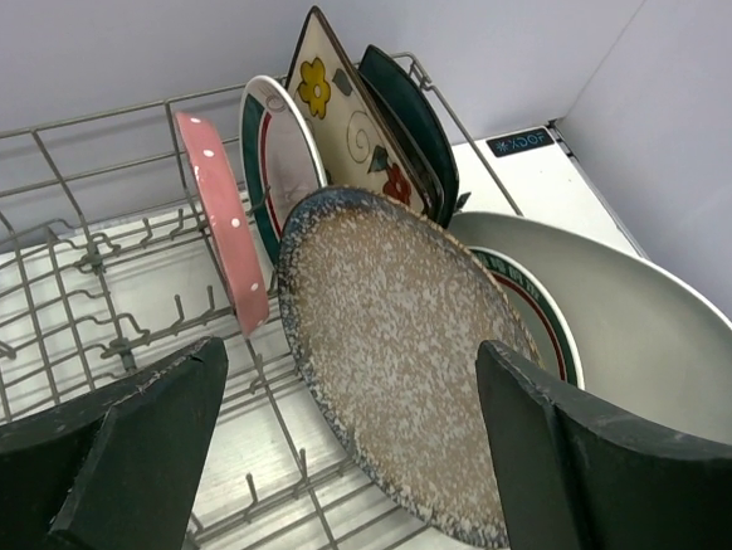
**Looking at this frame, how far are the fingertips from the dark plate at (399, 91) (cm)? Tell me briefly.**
From the fingertips, the distance to the dark plate at (399, 91) comes to 32.4 cm.

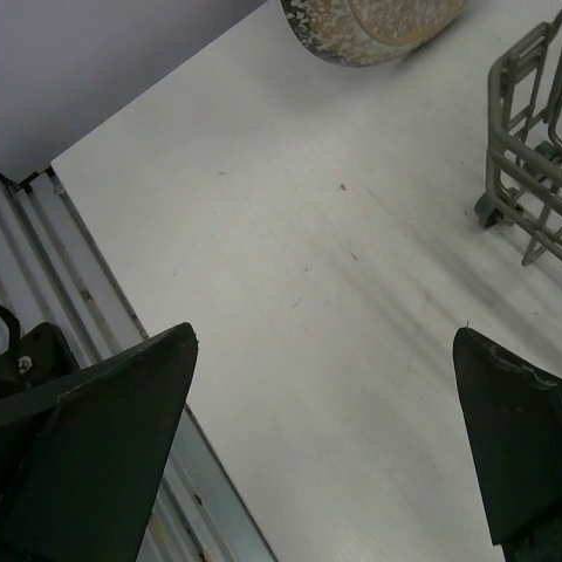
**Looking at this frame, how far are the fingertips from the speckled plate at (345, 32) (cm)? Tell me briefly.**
From the fingertips, the distance to the speckled plate at (345, 32) comes to 24.4 cm.

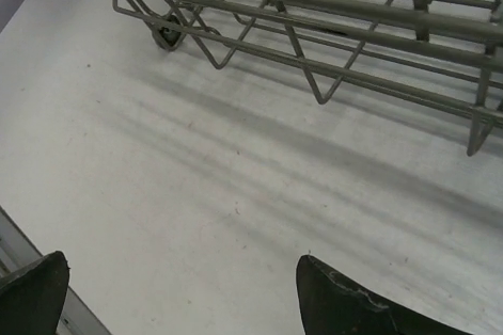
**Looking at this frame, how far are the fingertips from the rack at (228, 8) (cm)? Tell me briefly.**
From the fingertips, the distance to the rack at (228, 8) comes to 18.4 cm.

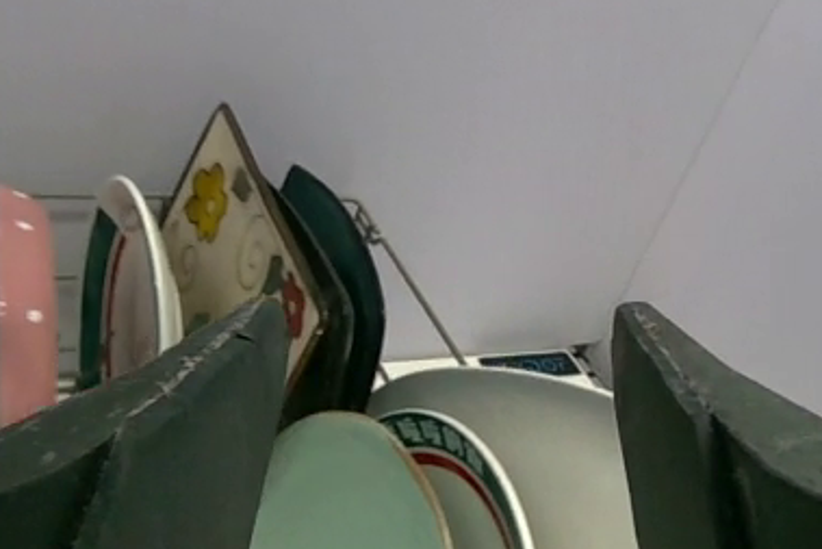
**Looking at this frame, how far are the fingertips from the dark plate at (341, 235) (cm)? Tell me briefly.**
From the fingertips, the distance to the dark plate at (341, 235) comes to 36.9 cm.

